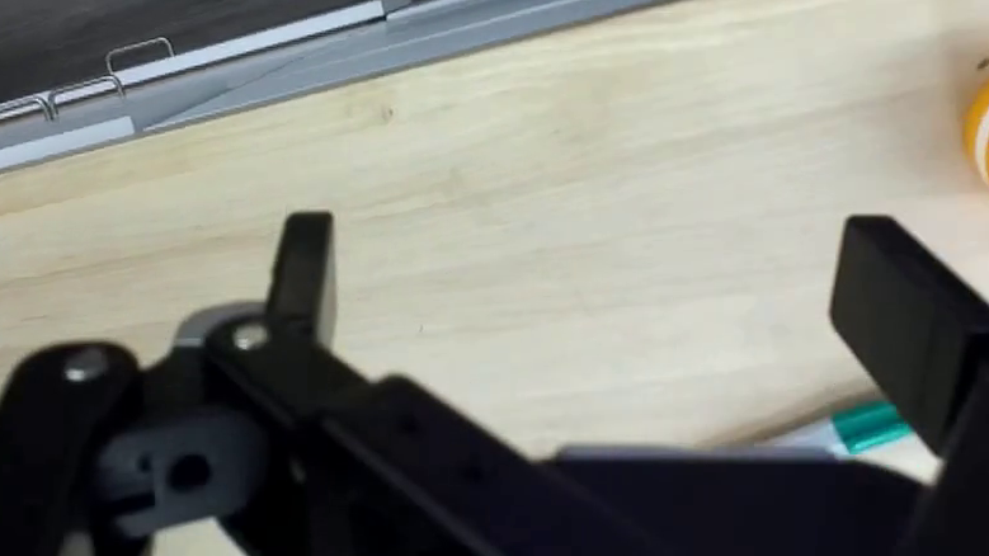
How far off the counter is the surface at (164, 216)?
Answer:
0 millimeters
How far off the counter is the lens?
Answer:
464 millimeters
